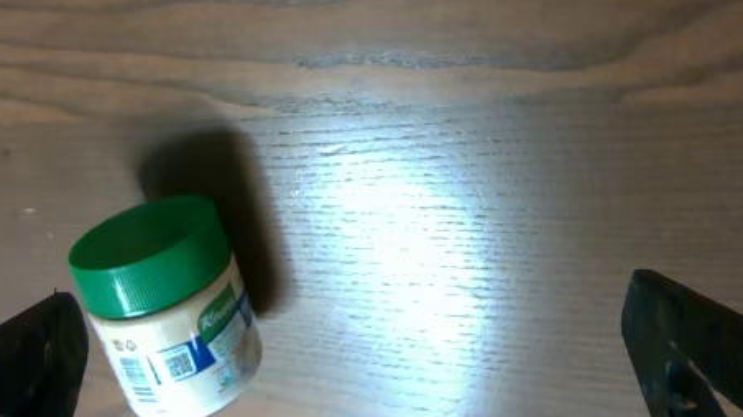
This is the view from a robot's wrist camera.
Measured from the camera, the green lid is 0.211 m away.
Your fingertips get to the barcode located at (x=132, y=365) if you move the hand 0.086 m to the left, 0.106 m down and 0.086 m forward.
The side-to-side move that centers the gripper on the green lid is 0.074 m to the left.
